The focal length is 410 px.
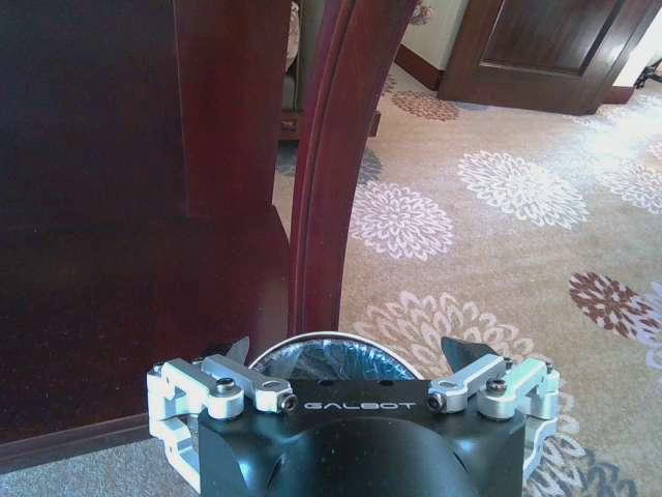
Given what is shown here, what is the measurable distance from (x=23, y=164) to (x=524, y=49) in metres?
1.868

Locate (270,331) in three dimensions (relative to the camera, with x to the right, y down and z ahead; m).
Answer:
(-0.093, 0.135, 0.676)

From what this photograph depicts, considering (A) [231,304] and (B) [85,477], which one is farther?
(A) [231,304]

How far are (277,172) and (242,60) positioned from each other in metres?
0.478

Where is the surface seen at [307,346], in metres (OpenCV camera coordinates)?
(-0.021, 0.106, 0.451)

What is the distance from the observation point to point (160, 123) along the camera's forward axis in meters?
0.704

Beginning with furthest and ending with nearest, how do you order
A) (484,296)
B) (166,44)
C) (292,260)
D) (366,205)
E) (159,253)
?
1. (366,205)
2. (484,296)
3. (159,253)
4. (166,44)
5. (292,260)

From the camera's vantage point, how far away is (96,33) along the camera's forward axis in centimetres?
59.4

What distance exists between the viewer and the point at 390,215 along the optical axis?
108.2 cm

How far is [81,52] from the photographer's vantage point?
60.2cm

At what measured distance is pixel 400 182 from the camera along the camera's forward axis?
1213mm

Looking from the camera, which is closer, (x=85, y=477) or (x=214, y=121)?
(x=85, y=477)

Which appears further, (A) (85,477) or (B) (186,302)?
(B) (186,302)

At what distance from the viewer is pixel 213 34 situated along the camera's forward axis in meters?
0.640

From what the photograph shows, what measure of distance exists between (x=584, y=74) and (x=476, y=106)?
1.721ft

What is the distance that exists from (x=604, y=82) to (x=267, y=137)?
189.2 centimetres

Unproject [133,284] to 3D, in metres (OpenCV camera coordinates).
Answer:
(-0.331, 0.057, 0.692)

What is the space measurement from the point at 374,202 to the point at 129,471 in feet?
2.693

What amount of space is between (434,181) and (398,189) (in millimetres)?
149

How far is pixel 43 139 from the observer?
0.658 meters

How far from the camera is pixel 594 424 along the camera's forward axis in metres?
0.721

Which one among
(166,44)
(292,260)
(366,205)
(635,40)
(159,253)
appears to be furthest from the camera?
(635,40)

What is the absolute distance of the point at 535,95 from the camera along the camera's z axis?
72.90 inches
